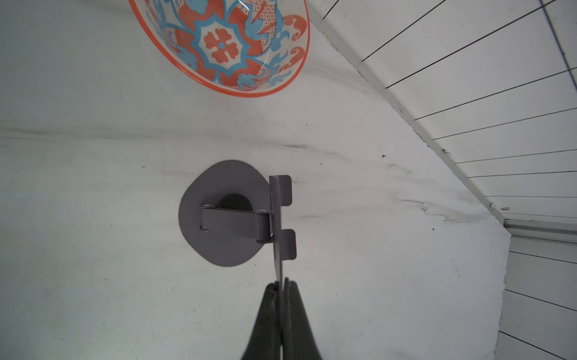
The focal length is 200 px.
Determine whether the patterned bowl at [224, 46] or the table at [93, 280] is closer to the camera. the table
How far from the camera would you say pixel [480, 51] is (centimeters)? 21.9 centimeters
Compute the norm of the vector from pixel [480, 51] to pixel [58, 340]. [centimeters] 42.7 centimeters
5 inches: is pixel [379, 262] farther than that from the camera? yes
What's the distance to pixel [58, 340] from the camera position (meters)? 0.122 meters
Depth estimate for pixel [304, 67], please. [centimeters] 20.8 centimeters
